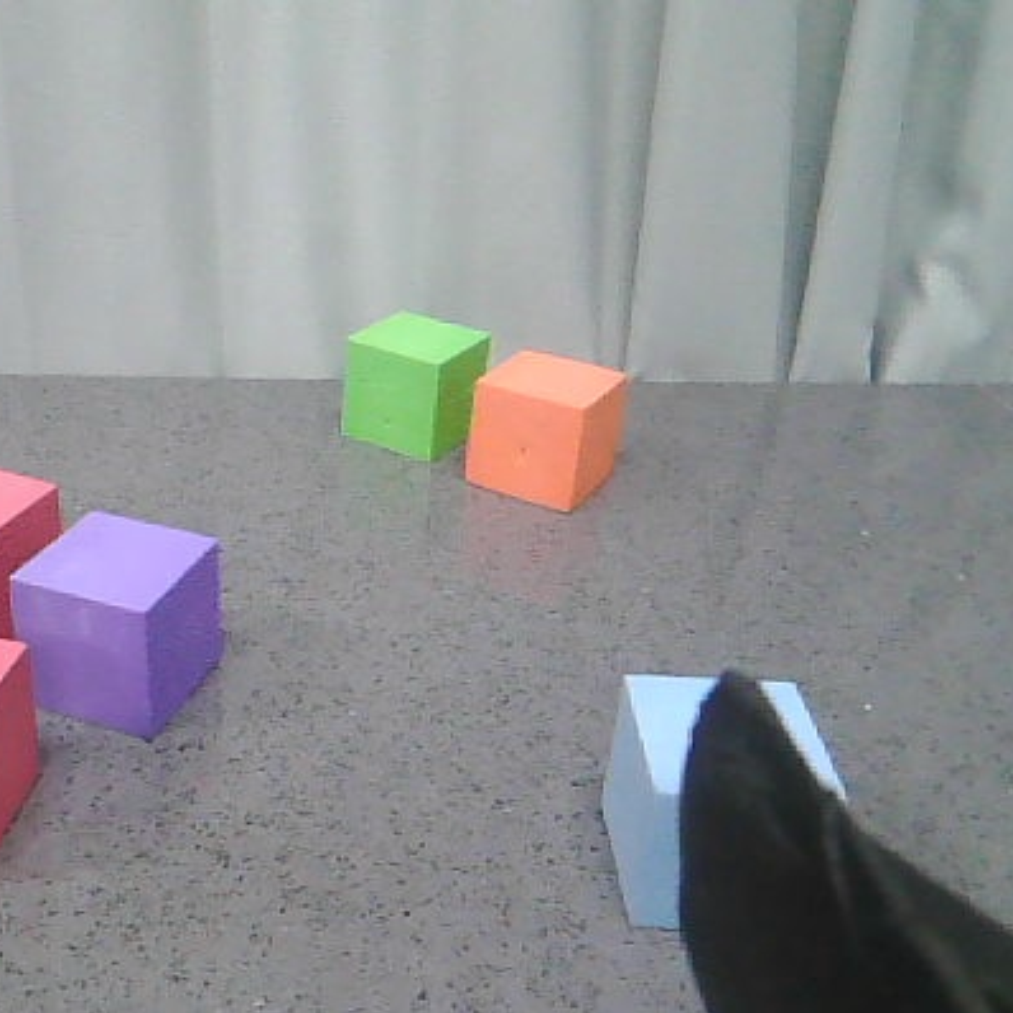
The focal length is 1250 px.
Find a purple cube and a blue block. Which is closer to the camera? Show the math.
Purple cube: pixel (115, 609), depth ≈ 45.8 cm
Blue block: pixel (660, 711), depth ≈ 41.4 cm
Comparison: 41.4 < 45.8
Closer to the camera: blue block
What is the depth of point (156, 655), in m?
0.47
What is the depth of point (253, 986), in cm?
38.5
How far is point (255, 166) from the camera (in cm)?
73.4
